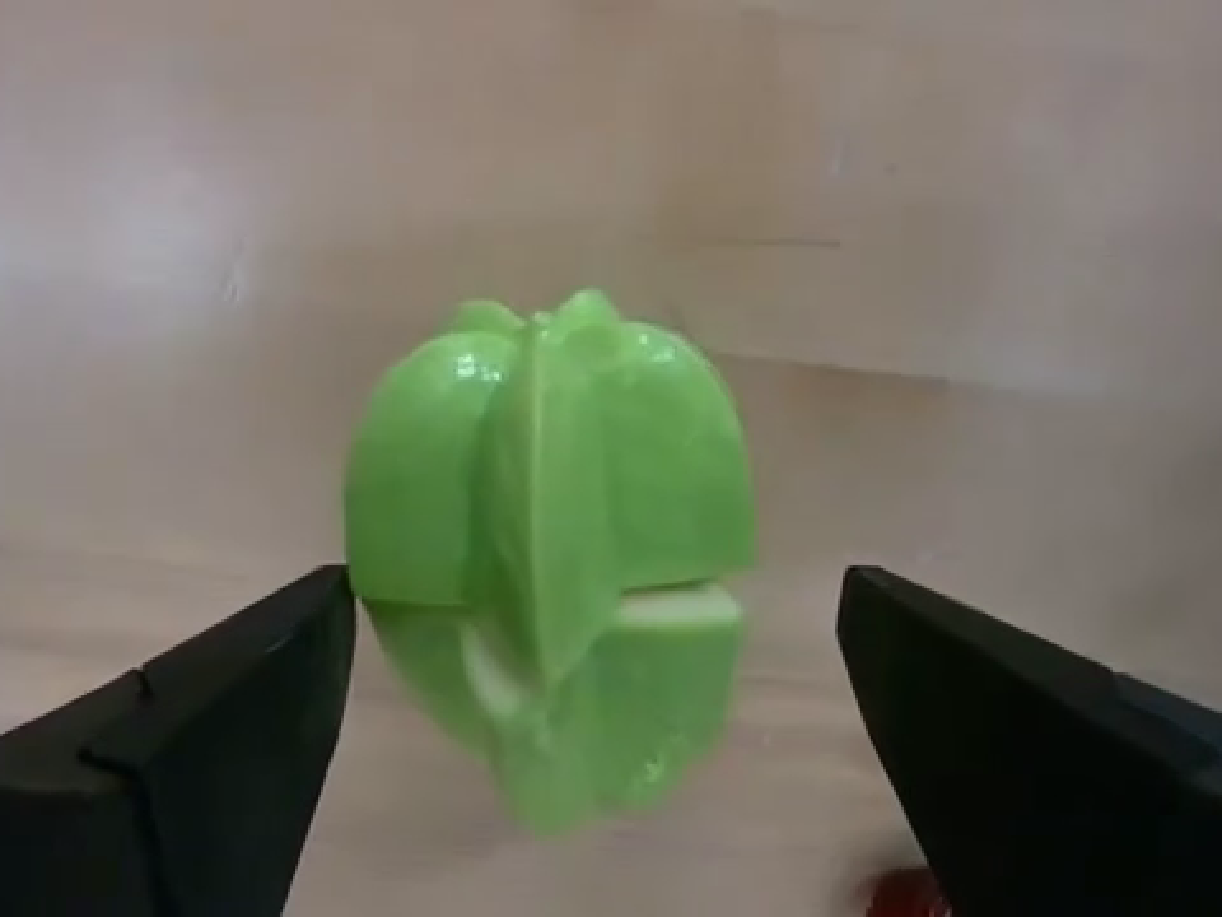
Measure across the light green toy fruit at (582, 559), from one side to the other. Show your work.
Actual size ≈ 4.7 cm
Edges: (353, 580), (751, 544)
Apparent size = √((751 − 353)² + (580 − 544)²) = 400 px
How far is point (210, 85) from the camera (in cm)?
11.2
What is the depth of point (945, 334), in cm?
12.0
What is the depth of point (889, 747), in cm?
9.6
